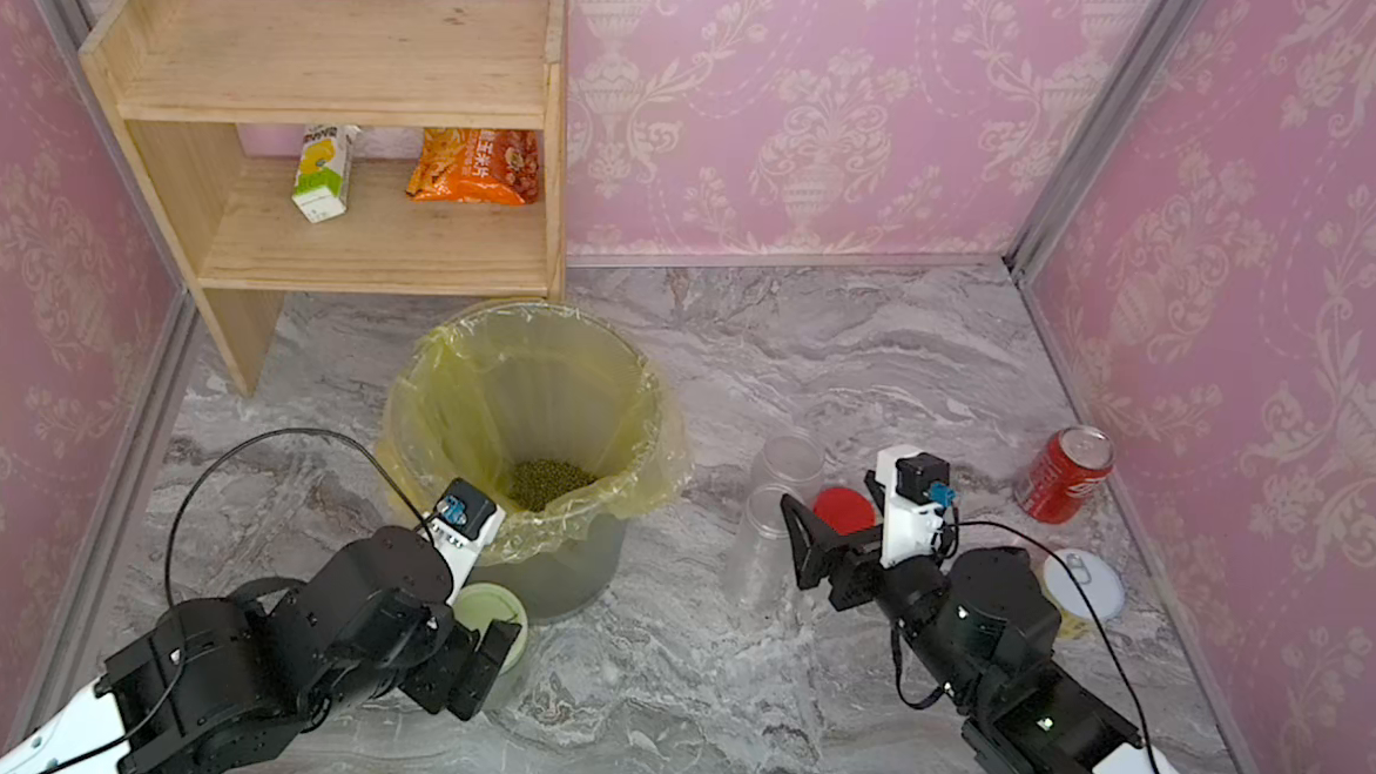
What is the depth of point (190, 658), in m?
0.45
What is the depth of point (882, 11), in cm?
96.7
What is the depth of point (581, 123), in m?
1.09
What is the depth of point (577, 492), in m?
0.71
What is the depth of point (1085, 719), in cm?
58.8
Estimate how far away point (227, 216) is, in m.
0.99
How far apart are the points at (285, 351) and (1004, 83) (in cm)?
94.9
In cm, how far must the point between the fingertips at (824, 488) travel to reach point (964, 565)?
18.9
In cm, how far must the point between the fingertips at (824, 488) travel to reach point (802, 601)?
19.3
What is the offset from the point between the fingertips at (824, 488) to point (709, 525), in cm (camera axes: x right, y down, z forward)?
-7.1, 7.3, 18.7
